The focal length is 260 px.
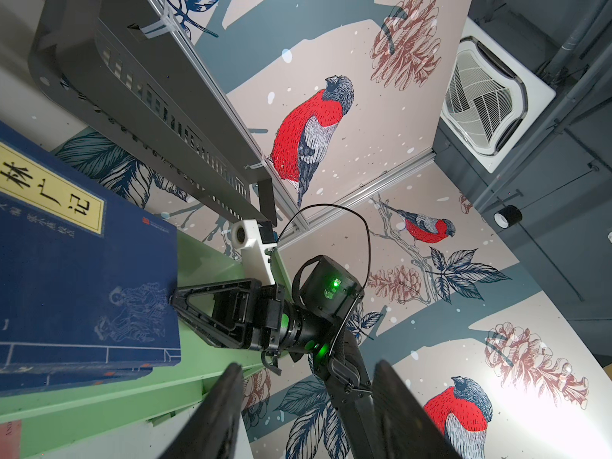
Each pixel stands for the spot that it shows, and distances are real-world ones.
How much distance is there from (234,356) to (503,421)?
2.428 ft

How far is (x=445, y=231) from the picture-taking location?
83.5 cm

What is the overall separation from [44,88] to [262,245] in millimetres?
225

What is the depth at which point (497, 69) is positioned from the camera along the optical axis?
1828mm

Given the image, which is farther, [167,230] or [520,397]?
[520,397]

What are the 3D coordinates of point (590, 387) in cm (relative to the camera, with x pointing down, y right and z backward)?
(36.4, 69.9, -63.9)

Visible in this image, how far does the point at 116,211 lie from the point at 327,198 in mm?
746

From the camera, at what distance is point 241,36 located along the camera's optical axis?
38.1cm

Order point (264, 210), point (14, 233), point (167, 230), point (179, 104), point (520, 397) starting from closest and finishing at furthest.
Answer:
point (14, 233) < point (167, 230) < point (179, 104) < point (264, 210) < point (520, 397)

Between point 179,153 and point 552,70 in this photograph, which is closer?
point 179,153

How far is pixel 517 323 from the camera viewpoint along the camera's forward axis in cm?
70.9

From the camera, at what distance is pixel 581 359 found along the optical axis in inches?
25.79

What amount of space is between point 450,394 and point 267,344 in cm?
70.5

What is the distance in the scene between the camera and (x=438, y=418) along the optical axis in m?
0.708

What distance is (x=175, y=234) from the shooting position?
0.879 feet

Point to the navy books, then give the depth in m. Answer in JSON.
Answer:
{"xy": [41, 257], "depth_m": 0.151}

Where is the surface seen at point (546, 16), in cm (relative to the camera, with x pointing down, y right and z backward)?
(-131.1, 158.1, -165.9)

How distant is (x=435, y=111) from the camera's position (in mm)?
765
